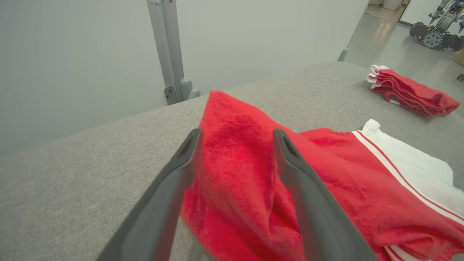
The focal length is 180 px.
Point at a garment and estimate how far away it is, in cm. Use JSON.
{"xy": [410, 94], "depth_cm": 33.3}
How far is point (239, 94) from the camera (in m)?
0.361
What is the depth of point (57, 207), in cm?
16.9
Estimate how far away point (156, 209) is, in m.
0.062
